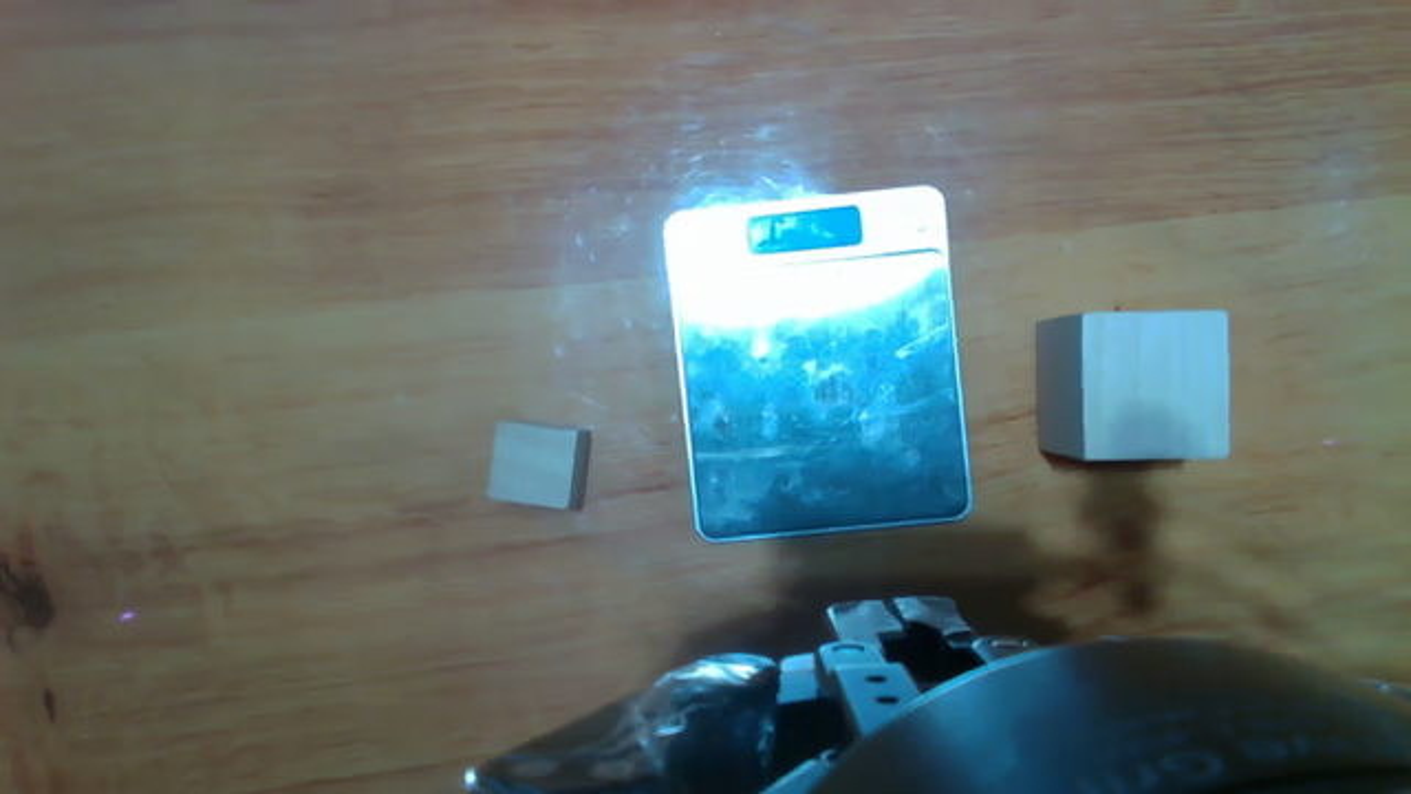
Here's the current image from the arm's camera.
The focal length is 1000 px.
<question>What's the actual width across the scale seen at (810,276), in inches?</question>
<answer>About 4.1 in.</answer>
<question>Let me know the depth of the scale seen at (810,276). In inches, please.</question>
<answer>The camera is 14.7 in from the scale seen at (810,276).</answer>
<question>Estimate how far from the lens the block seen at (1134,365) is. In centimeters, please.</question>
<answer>That's 33.7 cm.</answer>
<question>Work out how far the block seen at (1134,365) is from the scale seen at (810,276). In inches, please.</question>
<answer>It's about 4.6 in.</answer>
